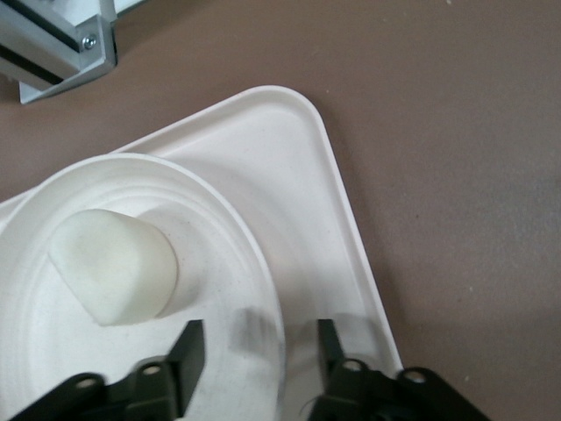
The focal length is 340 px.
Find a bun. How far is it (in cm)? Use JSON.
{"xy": [114, 267], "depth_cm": 15.2}
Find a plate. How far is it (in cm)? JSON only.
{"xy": [112, 348], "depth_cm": 19.3}
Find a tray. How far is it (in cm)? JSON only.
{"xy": [289, 175], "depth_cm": 17.5}
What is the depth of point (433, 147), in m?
0.161
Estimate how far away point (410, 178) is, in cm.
16.2
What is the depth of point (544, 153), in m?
0.146
